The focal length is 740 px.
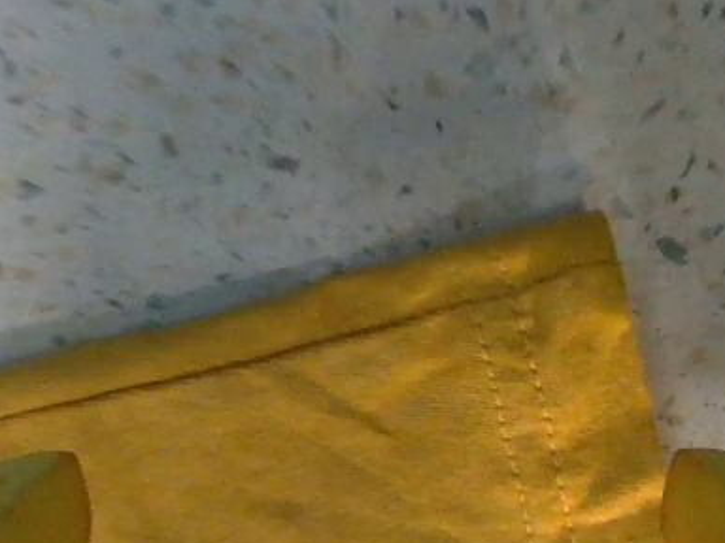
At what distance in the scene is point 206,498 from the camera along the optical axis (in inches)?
4.60

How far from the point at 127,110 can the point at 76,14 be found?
0.054 ft

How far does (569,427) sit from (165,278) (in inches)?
2.52

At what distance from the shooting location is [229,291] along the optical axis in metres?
0.11

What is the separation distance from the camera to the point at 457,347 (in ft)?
0.36

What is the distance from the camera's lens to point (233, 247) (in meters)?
0.11

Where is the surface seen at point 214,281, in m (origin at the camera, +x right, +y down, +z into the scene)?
(-0.023, 0.001, 0.113)

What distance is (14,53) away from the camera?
11.0 centimetres

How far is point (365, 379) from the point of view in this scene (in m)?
0.11

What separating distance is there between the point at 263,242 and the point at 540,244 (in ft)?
0.13

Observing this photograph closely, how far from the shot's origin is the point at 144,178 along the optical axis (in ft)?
0.36

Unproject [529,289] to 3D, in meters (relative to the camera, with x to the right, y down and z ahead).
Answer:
(0.024, 0.002, 0.107)

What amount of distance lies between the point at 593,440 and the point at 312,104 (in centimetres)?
6.4

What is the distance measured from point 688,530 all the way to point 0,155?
0.11 meters

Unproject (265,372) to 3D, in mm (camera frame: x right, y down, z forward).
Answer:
(-15, 15, 113)

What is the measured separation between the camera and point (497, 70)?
10.4cm

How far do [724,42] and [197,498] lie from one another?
10.3cm

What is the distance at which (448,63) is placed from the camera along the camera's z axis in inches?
4.10
